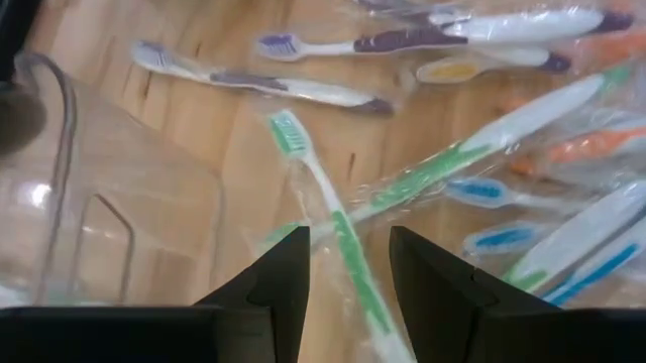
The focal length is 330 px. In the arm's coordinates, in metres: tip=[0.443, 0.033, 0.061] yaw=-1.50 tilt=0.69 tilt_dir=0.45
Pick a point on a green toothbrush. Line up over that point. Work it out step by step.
Green toothbrush: pixel (349, 247)
Spot straight below the gripper: (381, 254)
Error right in the picture ≈ -0.017 m
Error up in the picture ≈ 0.003 m
Picture right, in the arm's axes = (cos(yaw), sin(yaw)) = (cos(-1.50), sin(-1.50)) = (0.071, -0.997)
Picture up, in the arm's axes = (-sin(yaw), cos(yaw)) = (0.997, 0.071)
Move = error right · picture right + error up · picture up = -0.017 · (0.071, -0.997) + 0.003 · (0.997, 0.071) = (0.002, 0.017) m
New position = tip + move = (0.443, 0.033) + (0.002, 0.017) = (0.445, 0.050) m
Distance to move = √(0.002² + 0.017²) = 0.017 m
Already lined up (within 0.02 m)? 0.017 < 0.02, so yes
